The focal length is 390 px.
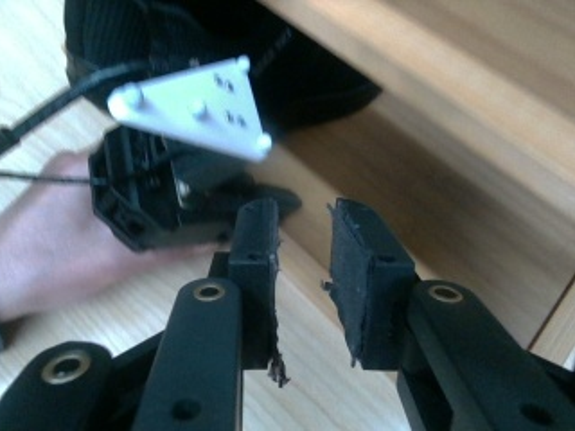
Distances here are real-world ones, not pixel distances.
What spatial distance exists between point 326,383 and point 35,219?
19.4 centimetres

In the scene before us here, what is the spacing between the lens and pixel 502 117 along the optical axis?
10.7cm

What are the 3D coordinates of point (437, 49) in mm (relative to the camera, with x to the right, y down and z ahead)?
(44, -49, 117)

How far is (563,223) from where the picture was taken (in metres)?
0.326

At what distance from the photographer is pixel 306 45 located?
291 mm

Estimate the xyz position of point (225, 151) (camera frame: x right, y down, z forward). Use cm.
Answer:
(-2.6, -2.6, 16.0)

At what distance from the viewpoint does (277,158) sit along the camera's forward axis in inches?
12.70

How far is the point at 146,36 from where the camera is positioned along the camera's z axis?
0.272 metres

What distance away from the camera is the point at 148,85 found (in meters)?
0.134

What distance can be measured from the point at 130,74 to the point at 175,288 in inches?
5.69

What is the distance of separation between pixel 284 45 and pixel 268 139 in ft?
0.447

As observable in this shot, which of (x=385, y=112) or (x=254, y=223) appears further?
(x=385, y=112)

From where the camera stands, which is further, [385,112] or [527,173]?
[385,112]

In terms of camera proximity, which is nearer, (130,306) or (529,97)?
(529,97)

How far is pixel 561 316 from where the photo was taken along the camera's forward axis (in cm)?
28.4

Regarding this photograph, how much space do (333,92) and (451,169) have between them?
0.120 meters

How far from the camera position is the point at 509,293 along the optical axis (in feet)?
0.947

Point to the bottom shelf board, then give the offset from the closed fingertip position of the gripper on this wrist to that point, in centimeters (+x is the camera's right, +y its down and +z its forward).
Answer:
[441,216], offset (11.7, -0.6, 20.0)
